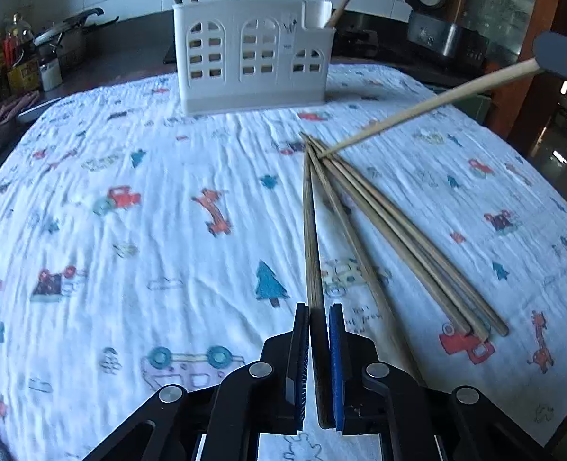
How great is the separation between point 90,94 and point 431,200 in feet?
1.954

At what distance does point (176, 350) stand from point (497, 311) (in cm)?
20.3

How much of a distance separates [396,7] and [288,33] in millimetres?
1172

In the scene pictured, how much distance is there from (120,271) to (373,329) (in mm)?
162

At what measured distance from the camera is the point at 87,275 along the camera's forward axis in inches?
6.53

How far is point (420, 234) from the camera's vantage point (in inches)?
7.61

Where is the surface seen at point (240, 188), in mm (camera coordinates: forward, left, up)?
(230, 34, 34)

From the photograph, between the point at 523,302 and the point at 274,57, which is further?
the point at 274,57

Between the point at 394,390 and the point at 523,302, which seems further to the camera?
the point at 523,302

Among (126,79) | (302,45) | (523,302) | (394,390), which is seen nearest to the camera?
(394,390)

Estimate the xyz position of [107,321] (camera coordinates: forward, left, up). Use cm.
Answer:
(14.5, 10.7, -5.2)

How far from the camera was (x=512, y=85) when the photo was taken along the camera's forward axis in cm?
73.3

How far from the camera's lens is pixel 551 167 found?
7.227 feet

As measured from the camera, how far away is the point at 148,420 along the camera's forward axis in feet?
0.188

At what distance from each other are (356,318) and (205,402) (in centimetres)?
10.5

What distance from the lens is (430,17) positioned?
2.465 feet

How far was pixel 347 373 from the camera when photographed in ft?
0.255

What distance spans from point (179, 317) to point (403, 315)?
5.06 inches

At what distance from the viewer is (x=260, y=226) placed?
202 mm

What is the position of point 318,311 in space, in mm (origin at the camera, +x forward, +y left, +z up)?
(136, -16, -39)

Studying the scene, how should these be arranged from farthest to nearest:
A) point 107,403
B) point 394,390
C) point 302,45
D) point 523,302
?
point 302,45 > point 523,302 > point 107,403 > point 394,390

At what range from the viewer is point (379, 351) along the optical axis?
0.461 ft

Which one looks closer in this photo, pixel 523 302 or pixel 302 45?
pixel 523 302
